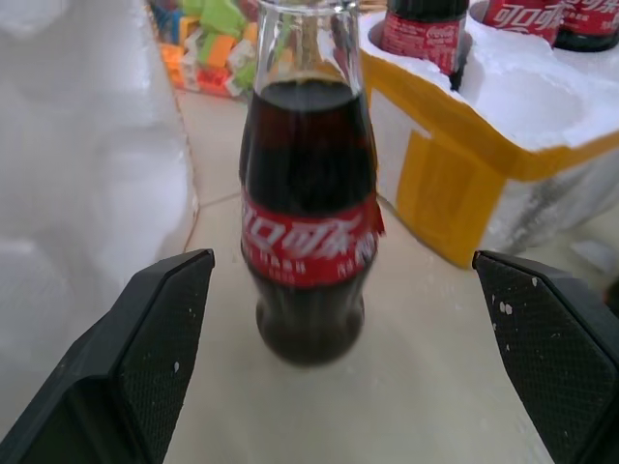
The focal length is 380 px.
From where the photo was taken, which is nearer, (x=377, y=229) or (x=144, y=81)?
(x=377, y=229)

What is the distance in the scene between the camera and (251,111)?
122mm

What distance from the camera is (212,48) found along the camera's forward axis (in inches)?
14.63

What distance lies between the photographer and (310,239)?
0.427 ft

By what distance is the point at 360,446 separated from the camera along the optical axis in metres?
0.17

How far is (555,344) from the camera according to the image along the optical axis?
0.230ft

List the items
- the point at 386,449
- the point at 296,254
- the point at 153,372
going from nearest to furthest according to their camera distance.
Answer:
the point at 153,372 < the point at 296,254 < the point at 386,449

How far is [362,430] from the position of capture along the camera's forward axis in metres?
0.18

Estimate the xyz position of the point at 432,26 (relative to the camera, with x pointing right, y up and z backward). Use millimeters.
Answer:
(72, 121, -219)

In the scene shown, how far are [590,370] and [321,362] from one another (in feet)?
0.50

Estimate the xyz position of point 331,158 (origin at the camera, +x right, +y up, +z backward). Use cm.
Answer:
(0.7, 2.4, -11.8)

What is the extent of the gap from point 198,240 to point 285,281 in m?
0.14

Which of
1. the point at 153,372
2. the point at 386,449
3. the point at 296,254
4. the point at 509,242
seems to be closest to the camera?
the point at 153,372

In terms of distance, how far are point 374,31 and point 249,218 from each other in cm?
17.3

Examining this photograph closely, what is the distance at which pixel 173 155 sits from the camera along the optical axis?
244 millimetres

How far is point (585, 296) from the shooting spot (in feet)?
0.23

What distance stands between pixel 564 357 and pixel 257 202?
94 mm

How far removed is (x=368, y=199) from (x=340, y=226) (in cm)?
1.4

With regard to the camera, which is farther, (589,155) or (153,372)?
(589,155)

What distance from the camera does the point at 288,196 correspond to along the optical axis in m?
0.12

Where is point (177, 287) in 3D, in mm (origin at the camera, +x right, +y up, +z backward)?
(-27, -11, -78)

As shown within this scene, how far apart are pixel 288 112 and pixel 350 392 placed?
0.463ft

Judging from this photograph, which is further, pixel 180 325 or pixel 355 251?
pixel 355 251
